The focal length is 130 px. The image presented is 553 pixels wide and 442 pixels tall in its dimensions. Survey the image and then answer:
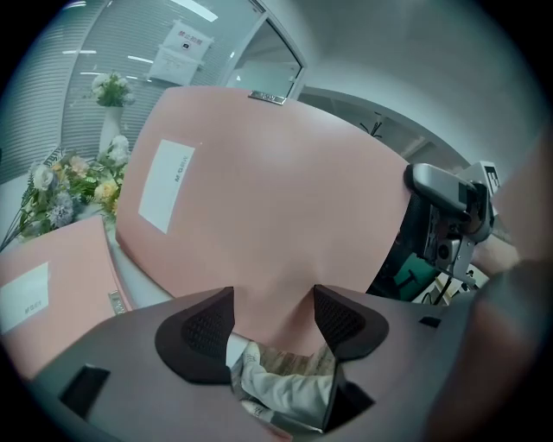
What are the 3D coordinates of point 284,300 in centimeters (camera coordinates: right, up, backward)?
(0.9, -7.1, -11.0)

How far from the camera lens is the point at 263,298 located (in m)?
0.112

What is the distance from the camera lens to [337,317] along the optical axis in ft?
0.200

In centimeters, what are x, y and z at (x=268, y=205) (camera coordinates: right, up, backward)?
(-0.5, 1.4, -10.2)

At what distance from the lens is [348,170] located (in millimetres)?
91

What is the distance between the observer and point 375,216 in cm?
9.2

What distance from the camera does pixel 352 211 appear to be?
9.4cm

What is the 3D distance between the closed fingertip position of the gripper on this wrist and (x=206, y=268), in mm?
80

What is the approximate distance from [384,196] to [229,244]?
0.139 m

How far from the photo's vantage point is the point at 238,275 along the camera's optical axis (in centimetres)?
11.2

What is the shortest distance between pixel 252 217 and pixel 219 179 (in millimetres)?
44

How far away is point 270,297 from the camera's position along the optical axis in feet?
0.364

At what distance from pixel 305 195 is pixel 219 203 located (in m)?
0.071

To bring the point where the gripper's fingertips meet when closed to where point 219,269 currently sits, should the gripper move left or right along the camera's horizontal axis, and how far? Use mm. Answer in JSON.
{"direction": "left", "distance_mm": 64}

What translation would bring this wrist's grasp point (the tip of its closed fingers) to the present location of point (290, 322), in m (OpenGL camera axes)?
(0.008, -0.046, -0.002)

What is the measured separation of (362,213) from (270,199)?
7.5 cm

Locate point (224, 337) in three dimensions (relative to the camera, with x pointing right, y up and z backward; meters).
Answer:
(-0.034, -0.076, -0.067)

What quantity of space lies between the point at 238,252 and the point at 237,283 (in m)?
0.031

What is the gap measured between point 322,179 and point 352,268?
0.258 ft

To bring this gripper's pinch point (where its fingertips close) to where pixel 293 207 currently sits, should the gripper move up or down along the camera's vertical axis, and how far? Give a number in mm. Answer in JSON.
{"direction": "up", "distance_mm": 66}

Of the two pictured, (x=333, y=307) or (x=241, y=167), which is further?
(x=241, y=167)

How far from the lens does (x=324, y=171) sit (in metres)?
0.094

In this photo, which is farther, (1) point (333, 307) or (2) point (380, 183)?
(2) point (380, 183)

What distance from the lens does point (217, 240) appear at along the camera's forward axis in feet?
0.361
